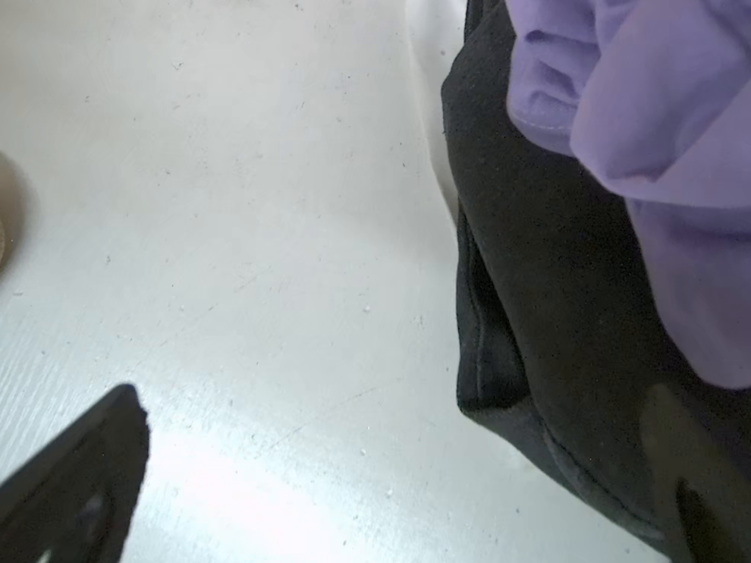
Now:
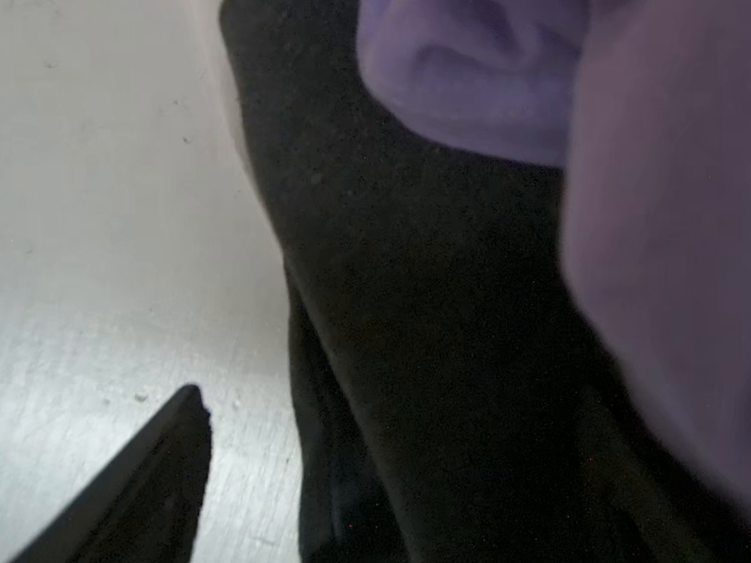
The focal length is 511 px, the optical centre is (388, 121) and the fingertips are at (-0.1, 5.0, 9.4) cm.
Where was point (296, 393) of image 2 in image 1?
[459, 304]
